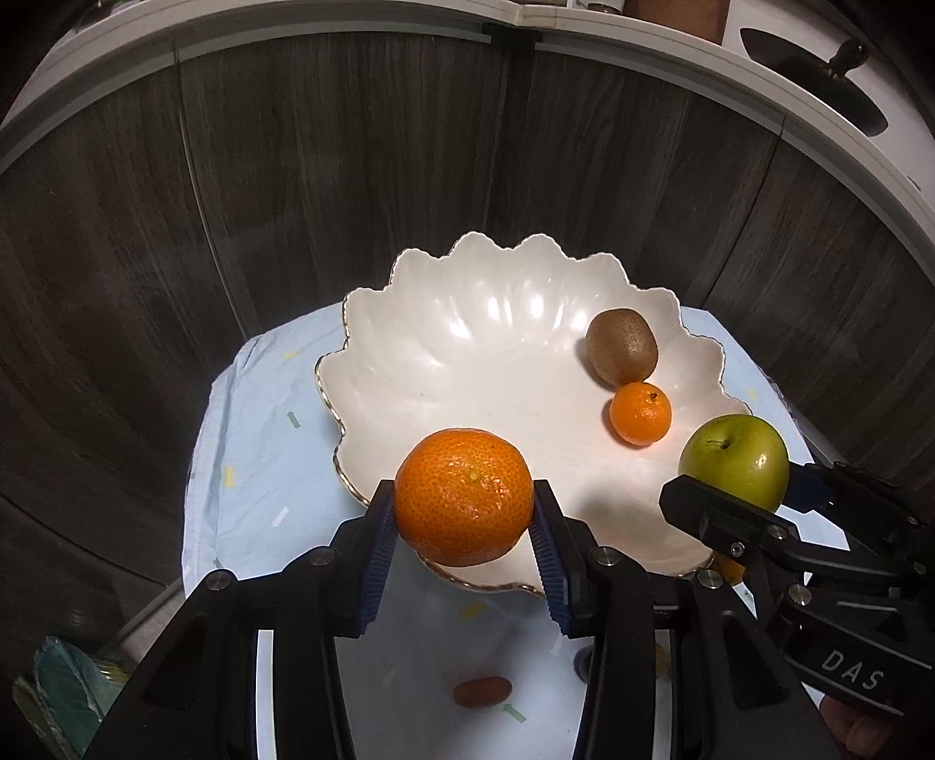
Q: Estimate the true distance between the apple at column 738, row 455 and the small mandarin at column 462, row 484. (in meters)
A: roughly 0.095 m
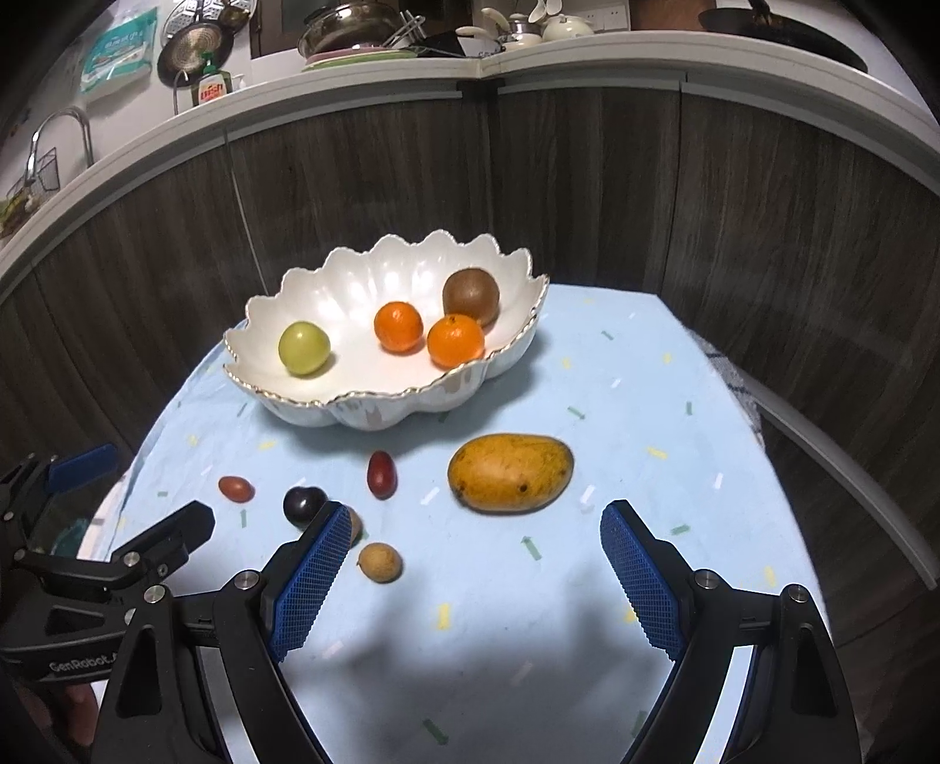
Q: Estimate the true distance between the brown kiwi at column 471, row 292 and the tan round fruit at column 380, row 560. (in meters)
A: roughly 0.227 m
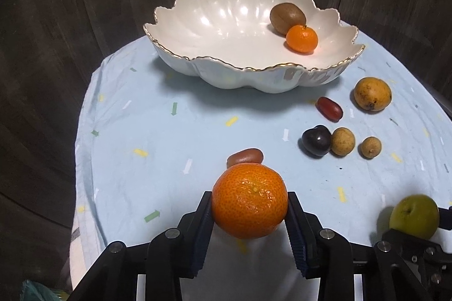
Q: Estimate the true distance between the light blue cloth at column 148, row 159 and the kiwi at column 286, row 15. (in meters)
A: roughly 0.276 m
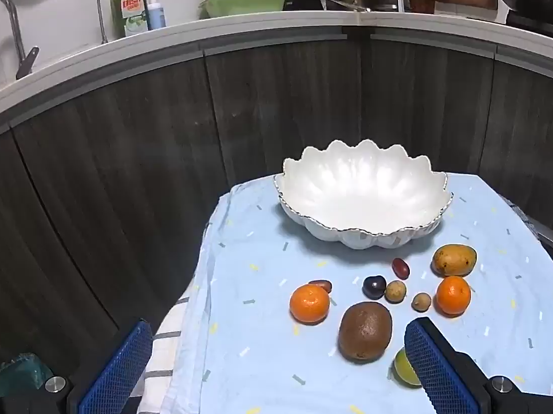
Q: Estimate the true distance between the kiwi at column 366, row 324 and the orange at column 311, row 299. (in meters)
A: roughly 0.074 m
